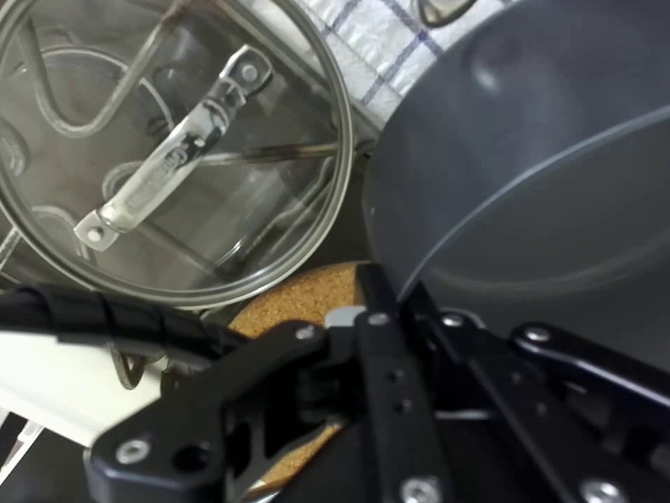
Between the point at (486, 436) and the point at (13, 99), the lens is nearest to the point at (486, 436).
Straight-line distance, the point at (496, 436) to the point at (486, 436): 0.2 cm.
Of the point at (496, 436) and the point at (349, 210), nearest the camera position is the point at (496, 436).
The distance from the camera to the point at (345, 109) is 24.6 cm.
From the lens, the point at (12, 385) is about 33.2 cm away.
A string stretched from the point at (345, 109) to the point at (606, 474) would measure 20.0 cm.
